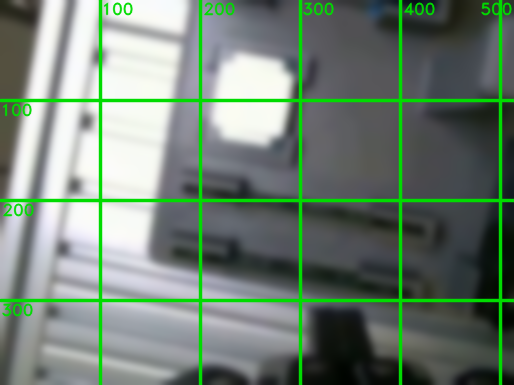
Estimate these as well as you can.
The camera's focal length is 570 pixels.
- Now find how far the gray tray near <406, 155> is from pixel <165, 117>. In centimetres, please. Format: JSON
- {"value_cm": 14.4}
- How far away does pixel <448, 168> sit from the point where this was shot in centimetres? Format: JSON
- {"value_cm": 32.4}
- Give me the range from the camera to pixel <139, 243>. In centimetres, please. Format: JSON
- {"value_cm": 35.3}
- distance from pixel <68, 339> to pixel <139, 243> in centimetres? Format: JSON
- {"value_cm": 7.5}
